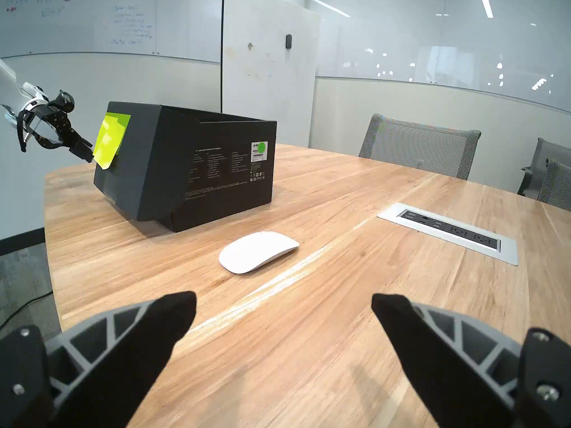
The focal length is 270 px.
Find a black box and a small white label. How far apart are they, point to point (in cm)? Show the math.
Black box: at (186, 169), depth ≈ 37.4 cm
Small white label: at (258, 145), depth ≈ 46.6 cm
Gap in the image plane ≈ 10.9 cm
Depth gap = 46.6 − 37.4 = 9.2 cm
Distance = √(gap in the image plane² + depth gap²) = √(10.9² + 9.2²) = 14.3 cm
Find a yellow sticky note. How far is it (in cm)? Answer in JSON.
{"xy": [111, 132], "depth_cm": 41.9}
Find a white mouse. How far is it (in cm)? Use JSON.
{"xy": [260, 247], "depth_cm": 34.1}
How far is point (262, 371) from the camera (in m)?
0.203
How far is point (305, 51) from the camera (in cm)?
248.5
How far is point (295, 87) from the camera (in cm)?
256.7
